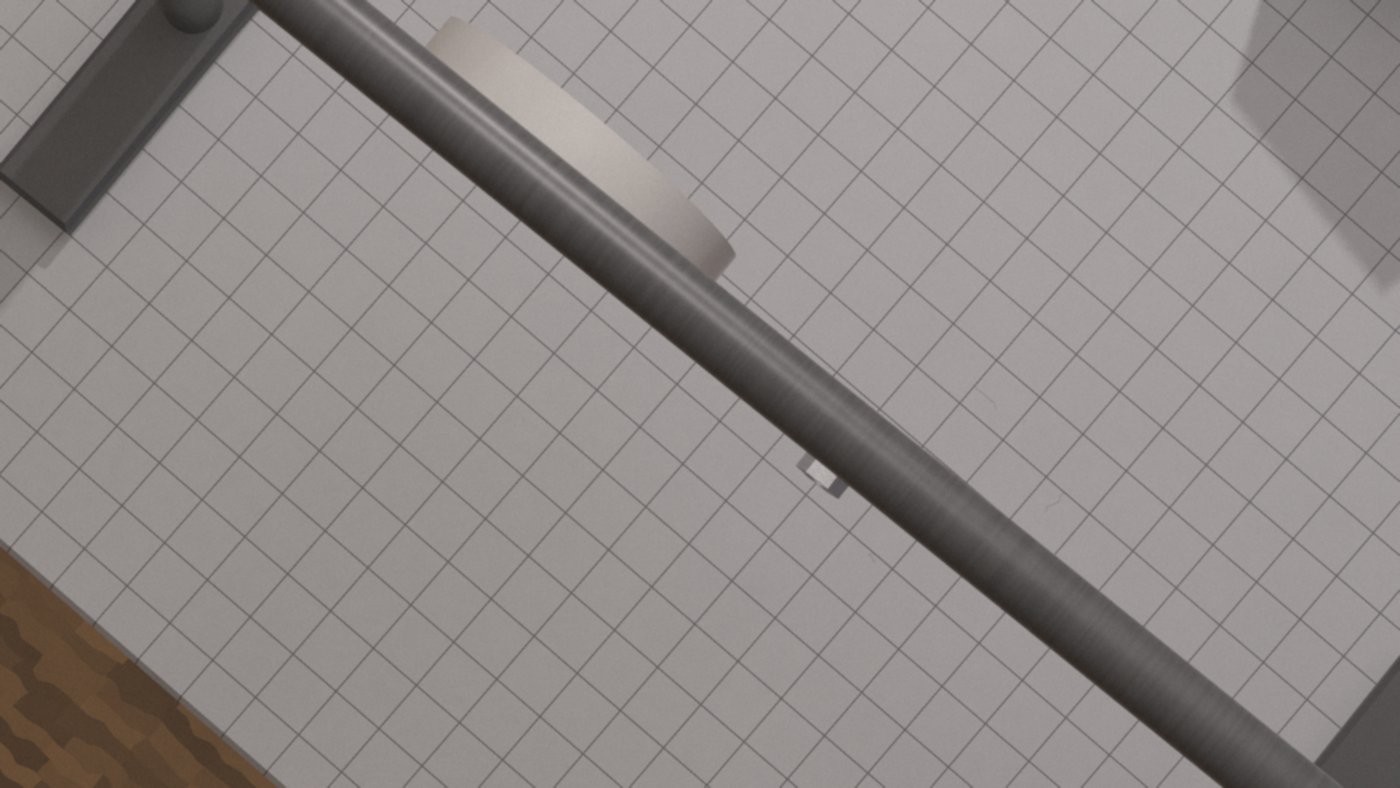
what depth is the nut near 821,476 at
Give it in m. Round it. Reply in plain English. The picture puts the nut near 821,476 at a depth of 1.3 m.
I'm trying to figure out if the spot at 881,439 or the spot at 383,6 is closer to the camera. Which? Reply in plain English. Of the spot at 383,6 and the spot at 881,439, the one nearer the lens is the spot at 881,439.
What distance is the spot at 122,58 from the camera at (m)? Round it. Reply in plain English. From where the picture was taken, the spot at 122,58 is about 1.5 m away.
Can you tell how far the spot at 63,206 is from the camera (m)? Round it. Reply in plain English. The camera sees the spot at 63,206 at a depth of 1.5 m.
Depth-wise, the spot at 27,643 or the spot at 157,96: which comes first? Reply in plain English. The nearer to the camera, of the spot at 27,643 and the spot at 157,96, is the spot at 157,96.
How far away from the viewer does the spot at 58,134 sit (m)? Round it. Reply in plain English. The distance between the lens and the spot at 58,134 is 1.5 m.
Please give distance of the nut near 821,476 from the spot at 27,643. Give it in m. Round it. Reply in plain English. The nut near 821,476 and the spot at 27,643 sit about 0.9 m from each other.
